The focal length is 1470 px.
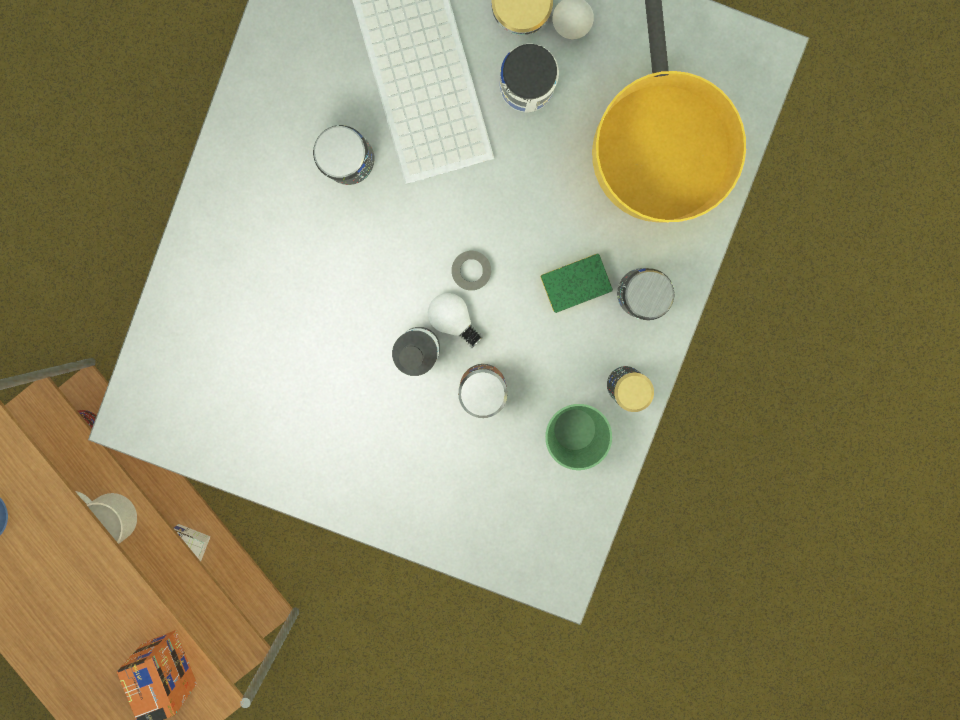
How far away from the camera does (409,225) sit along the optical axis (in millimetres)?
2082

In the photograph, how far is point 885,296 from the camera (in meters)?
2.981

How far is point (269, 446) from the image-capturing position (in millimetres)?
2104

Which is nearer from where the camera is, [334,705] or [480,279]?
[480,279]

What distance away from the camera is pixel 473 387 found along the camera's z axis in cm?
197.4

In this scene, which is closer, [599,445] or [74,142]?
[599,445]

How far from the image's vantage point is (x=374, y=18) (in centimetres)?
204.7

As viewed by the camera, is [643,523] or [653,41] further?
[643,523]

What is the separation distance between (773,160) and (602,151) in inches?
39.06

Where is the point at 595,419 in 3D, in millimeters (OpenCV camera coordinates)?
(162, 84, 2071)

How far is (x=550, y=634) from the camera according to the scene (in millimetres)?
3028

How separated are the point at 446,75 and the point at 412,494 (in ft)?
1.946

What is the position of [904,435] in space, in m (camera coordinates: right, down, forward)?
(0.864, 0.154, 2.999)

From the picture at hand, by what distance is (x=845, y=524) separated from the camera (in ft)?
9.879

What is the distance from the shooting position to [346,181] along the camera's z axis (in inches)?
78.45

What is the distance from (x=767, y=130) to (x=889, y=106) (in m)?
0.995

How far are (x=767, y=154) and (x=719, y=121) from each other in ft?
3.056

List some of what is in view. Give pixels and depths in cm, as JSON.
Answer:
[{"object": "ball", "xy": [573, 18], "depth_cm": 200.7}, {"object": "jar", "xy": [645, 293], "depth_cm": 198.1}]
